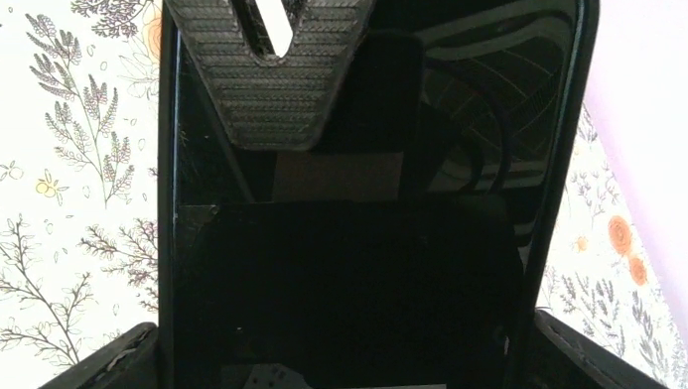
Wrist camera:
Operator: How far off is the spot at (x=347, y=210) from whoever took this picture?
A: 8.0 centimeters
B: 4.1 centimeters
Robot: A
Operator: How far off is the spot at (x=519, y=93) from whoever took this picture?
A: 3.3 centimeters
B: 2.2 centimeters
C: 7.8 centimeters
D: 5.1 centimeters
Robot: C
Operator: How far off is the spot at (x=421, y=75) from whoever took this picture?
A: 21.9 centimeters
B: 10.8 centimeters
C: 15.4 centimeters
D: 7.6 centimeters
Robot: D
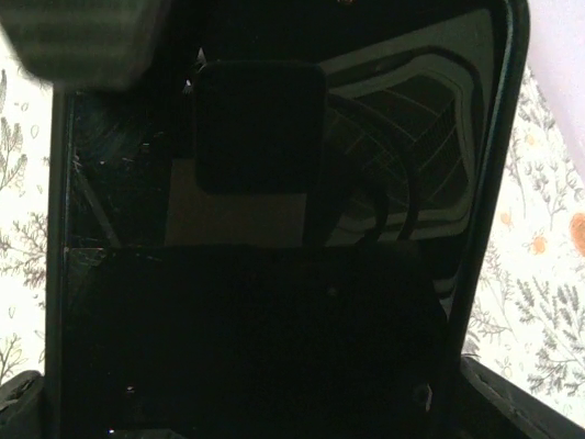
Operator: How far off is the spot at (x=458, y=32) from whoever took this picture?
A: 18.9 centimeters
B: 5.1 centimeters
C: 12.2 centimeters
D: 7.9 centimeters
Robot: D
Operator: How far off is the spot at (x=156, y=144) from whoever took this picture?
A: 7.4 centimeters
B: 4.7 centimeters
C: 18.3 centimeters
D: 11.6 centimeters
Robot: A
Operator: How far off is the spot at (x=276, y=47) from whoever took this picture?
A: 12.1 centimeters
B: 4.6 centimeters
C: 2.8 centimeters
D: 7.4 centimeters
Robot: D
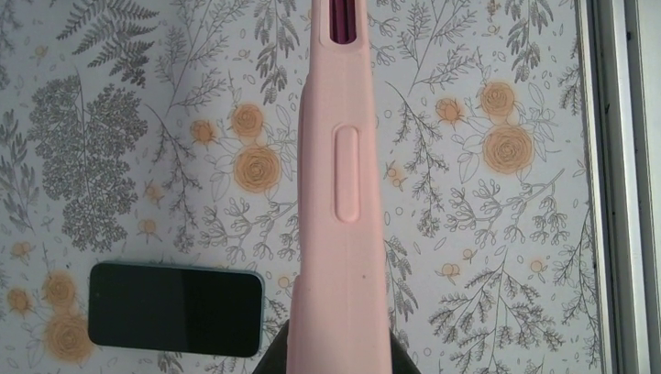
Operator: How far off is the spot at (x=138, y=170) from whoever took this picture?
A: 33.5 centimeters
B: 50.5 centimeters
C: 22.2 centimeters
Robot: A
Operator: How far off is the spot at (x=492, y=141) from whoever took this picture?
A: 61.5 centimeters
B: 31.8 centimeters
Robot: B
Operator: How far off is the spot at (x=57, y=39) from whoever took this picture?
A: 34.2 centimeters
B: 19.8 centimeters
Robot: A
